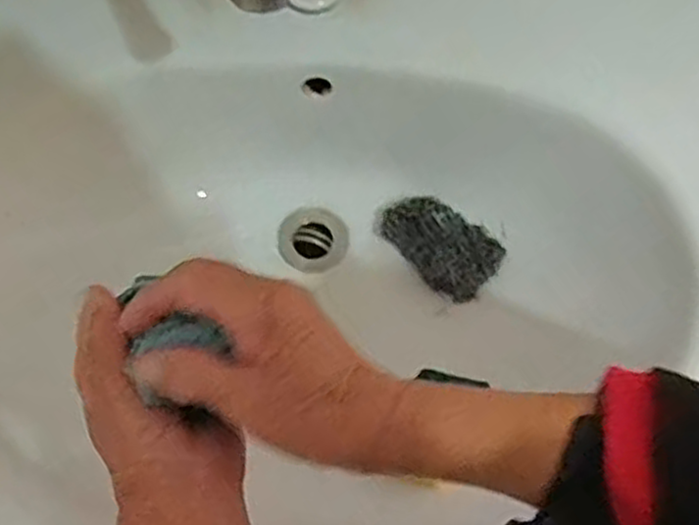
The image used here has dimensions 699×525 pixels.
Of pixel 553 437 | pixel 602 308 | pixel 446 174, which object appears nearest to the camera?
pixel 553 437

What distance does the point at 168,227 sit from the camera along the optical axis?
632mm

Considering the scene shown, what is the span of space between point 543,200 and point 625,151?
0.073m

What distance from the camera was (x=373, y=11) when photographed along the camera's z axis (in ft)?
1.953

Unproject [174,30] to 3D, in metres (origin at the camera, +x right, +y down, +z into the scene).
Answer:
(-0.126, -0.166, 0.572)

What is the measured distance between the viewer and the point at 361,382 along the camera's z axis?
1.085ft

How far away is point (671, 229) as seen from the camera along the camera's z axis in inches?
21.98

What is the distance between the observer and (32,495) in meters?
0.449

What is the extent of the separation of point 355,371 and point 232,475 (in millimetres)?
84

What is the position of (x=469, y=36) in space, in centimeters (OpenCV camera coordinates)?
(8.9, -16.7, 60.0)

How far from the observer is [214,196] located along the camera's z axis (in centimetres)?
65.4

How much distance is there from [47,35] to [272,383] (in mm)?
395

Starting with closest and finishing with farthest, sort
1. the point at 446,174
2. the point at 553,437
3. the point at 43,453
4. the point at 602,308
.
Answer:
the point at 553,437
the point at 43,453
the point at 602,308
the point at 446,174

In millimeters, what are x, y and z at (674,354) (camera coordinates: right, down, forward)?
(230, 66, 553)

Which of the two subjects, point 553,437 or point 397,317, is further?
point 397,317

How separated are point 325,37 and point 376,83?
0.179ft

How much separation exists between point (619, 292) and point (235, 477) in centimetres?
34.5

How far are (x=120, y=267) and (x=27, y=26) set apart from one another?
18.9cm

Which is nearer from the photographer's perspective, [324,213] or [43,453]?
[43,453]

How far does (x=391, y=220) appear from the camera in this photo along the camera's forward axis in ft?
2.198

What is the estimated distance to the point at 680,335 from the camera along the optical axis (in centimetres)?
55.1

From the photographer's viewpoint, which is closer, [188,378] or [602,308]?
[188,378]

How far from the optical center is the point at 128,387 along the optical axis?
0.359m
